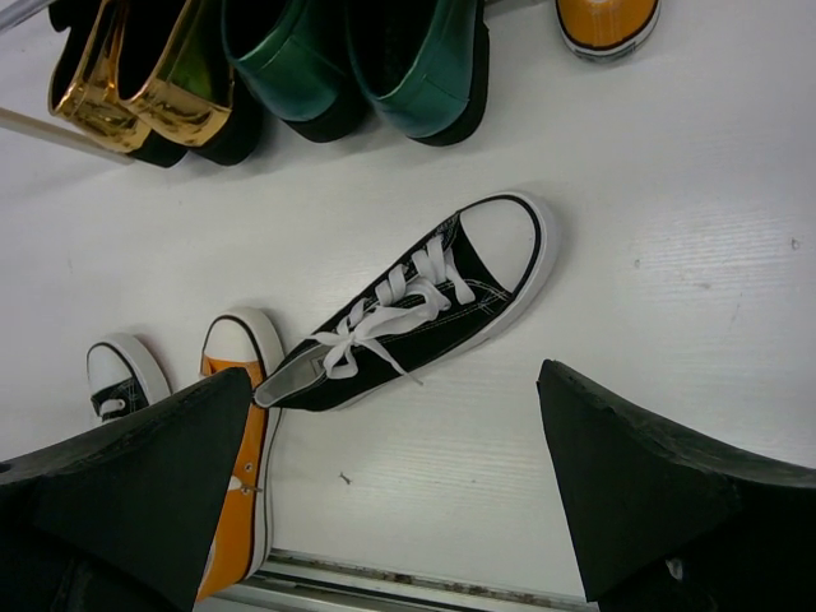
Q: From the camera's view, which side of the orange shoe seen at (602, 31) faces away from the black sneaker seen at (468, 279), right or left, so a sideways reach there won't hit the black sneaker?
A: Right.
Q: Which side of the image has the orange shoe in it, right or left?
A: Right.
